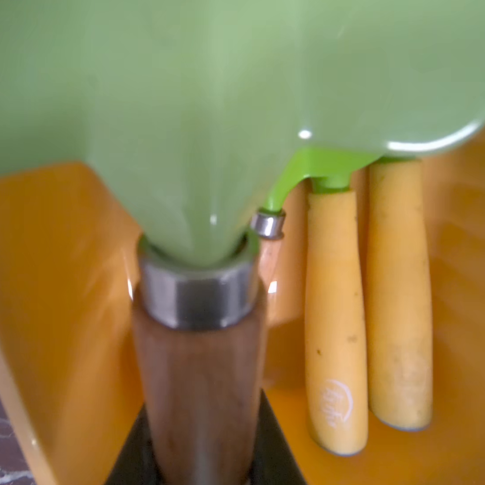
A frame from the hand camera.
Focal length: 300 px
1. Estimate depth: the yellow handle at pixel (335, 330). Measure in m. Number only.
0.111
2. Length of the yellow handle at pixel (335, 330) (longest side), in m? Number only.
0.100
